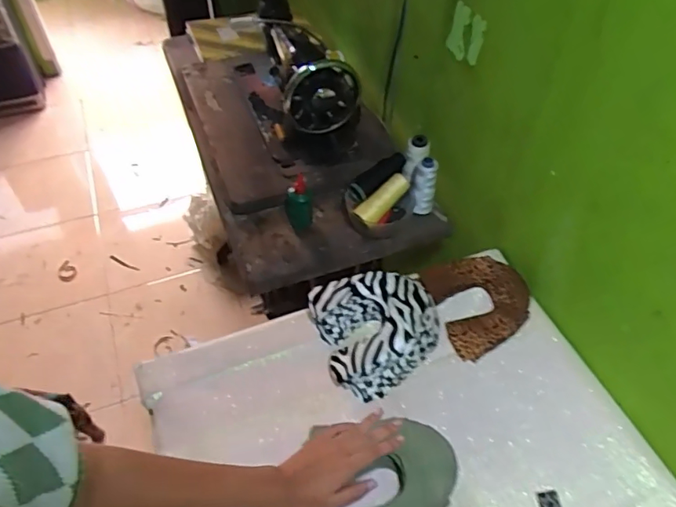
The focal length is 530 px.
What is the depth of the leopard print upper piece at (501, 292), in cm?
84.2
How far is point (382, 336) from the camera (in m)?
0.752
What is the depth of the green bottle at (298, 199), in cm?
94.7
